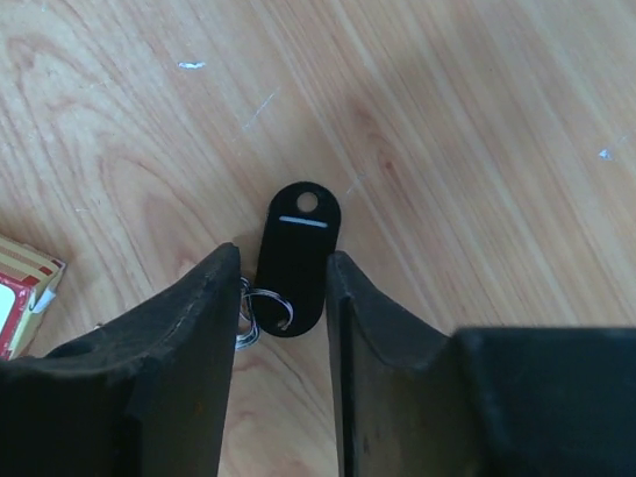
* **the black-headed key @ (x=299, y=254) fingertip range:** 0.005 metres
